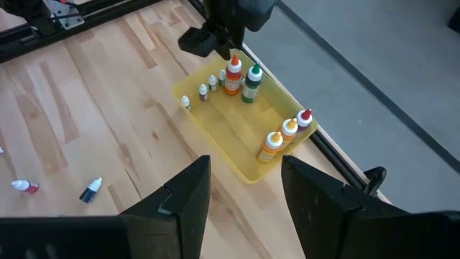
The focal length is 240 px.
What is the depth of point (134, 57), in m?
0.58
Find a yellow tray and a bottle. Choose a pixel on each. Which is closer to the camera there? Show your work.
Yellow tray: pixel (237, 122), depth ≈ 52.4 cm
Bottle: pixel (253, 81), depth ≈ 47.5 cm
Depths: 47.5 < 52.4
Closer to the camera: bottle
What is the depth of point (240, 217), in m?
0.44
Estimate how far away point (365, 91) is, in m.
1.65
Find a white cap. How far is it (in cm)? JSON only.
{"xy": [203, 89], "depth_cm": 51.0}
